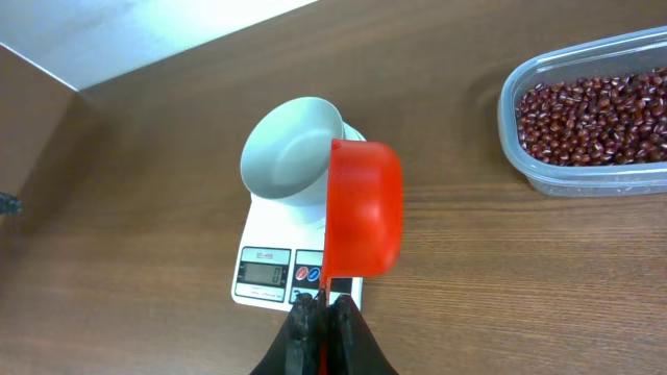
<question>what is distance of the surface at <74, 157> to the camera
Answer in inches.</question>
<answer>29.6</answer>
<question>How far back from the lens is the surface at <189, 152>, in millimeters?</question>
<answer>564</answer>
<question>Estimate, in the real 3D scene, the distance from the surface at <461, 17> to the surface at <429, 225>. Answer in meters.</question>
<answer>0.285</answer>
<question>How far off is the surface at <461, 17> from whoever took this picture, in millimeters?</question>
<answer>432</answer>
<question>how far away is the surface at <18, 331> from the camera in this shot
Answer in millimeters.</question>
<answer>554</answer>
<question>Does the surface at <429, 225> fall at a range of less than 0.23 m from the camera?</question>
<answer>No.</answer>
